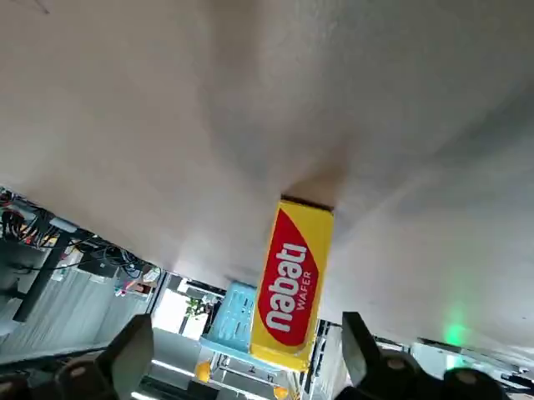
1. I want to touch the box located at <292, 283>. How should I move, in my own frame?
right by 2 cm; up by 1 cm; forward by 3 cm
